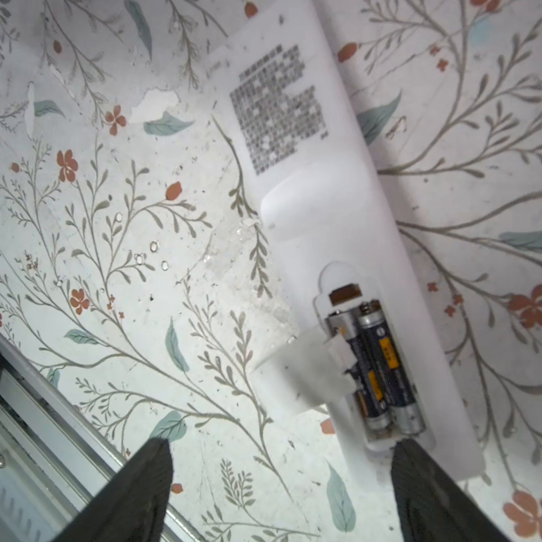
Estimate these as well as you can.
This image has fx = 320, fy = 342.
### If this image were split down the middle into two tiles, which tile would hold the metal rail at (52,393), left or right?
left

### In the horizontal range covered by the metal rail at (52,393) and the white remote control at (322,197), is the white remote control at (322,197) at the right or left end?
right

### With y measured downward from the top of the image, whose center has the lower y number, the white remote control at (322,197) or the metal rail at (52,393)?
the white remote control

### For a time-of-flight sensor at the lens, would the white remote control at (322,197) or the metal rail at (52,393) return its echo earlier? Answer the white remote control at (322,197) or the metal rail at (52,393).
the white remote control

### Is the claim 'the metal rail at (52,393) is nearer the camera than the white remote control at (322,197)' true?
no

